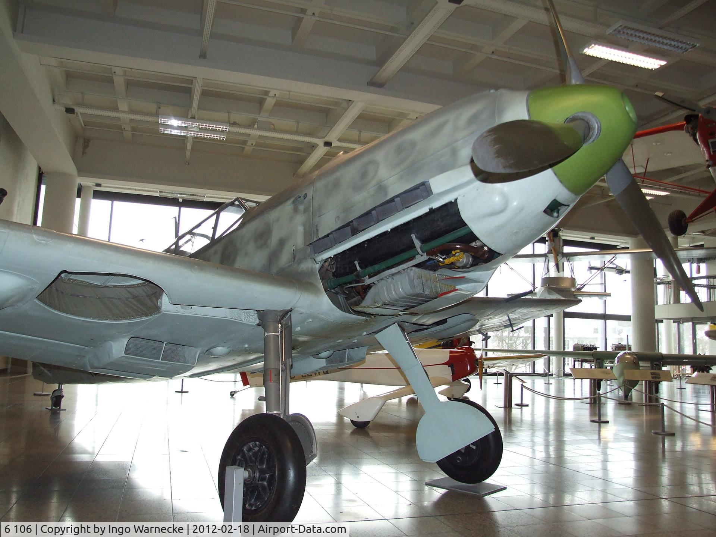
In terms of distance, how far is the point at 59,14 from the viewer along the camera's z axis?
30.9 feet

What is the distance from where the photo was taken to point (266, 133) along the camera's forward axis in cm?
1389

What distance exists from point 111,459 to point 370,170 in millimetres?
4228

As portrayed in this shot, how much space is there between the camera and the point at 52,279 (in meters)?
2.93

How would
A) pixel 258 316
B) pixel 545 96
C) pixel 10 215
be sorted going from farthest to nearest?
pixel 10 215 → pixel 258 316 → pixel 545 96

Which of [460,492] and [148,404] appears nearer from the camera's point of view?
[460,492]

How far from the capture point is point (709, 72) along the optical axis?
11688 millimetres

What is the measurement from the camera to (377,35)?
10.6 m

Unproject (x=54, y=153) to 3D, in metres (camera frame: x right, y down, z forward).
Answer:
(-8.13, -3.08, 13.82)

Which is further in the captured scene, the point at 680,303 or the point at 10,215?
the point at 680,303

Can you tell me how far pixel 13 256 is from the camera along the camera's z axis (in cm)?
273

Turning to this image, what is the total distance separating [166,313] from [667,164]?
14.8 metres

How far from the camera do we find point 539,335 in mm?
26859

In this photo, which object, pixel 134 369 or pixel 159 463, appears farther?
pixel 159 463

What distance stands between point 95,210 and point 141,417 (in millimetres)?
13559

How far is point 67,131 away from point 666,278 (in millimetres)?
29137

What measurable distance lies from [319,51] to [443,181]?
8773mm

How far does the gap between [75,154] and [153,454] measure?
13.3 meters

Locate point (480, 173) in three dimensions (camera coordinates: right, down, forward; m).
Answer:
(0.66, -0.51, 2.77)

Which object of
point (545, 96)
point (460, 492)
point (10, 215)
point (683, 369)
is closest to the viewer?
point (545, 96)

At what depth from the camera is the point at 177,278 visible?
3.11 metres

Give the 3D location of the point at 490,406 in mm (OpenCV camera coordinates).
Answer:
(3083, 3196, 11969)

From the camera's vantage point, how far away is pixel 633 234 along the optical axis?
2172 cm
